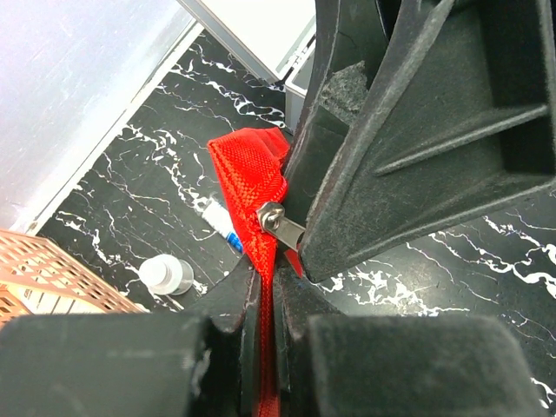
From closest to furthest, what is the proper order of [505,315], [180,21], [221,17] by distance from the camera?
[221,17]
[505,315]
[180,21]

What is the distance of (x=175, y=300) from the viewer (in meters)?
0.45

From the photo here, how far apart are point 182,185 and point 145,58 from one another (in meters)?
0.21

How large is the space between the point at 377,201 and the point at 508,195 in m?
0.04

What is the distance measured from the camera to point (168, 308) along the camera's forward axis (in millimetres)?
447

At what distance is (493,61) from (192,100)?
475 millimetres

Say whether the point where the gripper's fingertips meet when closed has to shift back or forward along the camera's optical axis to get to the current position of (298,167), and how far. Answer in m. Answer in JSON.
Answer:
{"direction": "back", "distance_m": 0.031}

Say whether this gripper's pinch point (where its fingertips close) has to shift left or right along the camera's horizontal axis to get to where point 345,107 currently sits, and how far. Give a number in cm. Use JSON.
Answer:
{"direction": "right", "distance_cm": 2.7}

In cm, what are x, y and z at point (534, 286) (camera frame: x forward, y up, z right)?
(44.0, -9.8, 34.3)

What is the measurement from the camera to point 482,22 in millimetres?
93

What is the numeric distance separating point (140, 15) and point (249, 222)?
48.7 cm

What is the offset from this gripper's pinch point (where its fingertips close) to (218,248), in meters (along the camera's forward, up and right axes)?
(0.314, -0.032, -0.070)

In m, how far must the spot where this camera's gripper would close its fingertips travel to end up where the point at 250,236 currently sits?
0.04

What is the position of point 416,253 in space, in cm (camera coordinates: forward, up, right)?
(45.4, -5.6, 19.4)

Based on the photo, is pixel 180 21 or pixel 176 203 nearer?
pixel 176 203

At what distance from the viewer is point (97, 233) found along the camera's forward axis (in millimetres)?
473

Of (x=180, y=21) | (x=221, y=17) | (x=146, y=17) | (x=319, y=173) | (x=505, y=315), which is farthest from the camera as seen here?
(x=180, y=21)

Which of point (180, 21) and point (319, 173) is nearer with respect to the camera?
point (319, 173)

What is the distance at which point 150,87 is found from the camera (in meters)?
0.52

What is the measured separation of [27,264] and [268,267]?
349 mm

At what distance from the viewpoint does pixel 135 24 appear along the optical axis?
0.47 meters

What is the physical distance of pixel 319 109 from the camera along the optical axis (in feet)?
0.39

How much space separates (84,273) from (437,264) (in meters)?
0.47

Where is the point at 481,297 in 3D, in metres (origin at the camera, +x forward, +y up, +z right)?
(0.438, -0.112, 0.273)

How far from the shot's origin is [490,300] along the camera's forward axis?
43.7 cm

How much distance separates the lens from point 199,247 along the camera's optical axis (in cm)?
46.4

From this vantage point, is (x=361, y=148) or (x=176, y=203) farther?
(x=176, y=203)
